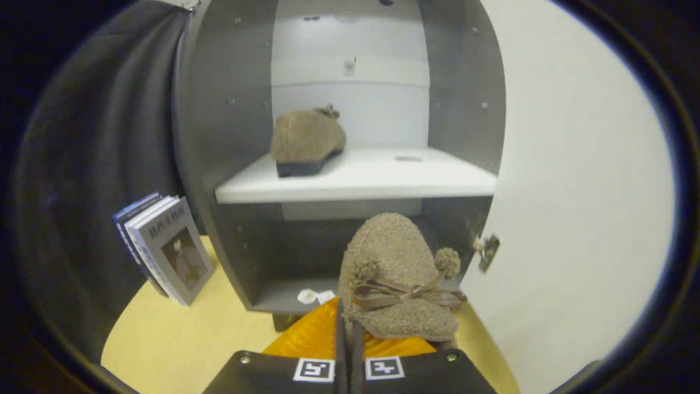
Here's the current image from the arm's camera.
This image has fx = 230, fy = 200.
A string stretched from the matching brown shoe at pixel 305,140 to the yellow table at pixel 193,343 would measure 48.5 centimetres.
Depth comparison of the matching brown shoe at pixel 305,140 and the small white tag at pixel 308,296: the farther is the small white tag.
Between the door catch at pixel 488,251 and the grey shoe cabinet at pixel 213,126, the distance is 38.1 centimetres.
